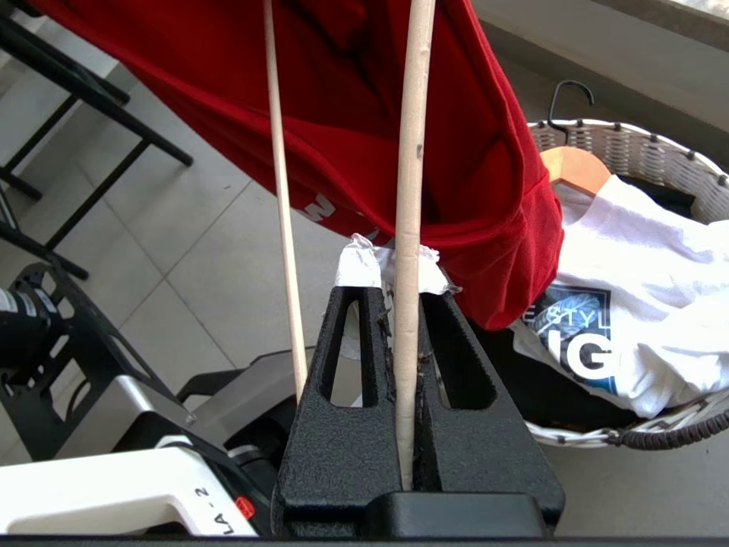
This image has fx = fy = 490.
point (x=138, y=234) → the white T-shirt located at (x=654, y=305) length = 1.16 m
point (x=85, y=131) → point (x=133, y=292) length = 0.60 m
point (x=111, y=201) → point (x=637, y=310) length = 1.29 m
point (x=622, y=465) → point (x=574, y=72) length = 0.67 m
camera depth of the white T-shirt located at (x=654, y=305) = 0.47 m
